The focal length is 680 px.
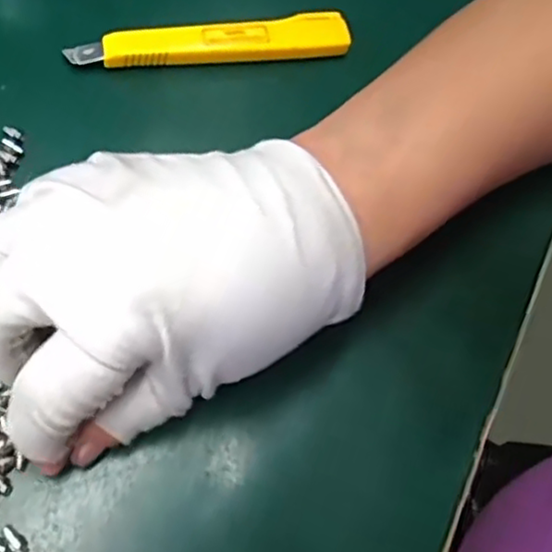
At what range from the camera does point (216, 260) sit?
0.196m

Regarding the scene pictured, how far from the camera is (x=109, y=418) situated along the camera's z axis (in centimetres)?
21.6

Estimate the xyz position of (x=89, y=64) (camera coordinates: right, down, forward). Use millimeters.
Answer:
(-84, -96, 291)

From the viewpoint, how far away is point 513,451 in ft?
1.706

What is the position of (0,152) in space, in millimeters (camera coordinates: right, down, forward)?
(-114, -52, 264)

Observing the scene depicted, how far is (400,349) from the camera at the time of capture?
0.282m

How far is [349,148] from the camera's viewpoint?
9.04 inches

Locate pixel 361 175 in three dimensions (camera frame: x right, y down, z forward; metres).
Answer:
(0.025, -0.033, 0.224)

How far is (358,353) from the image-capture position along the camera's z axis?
0.910 ft

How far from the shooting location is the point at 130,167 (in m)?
0.210

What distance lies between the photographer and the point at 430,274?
0.294m

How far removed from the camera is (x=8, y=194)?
257mm
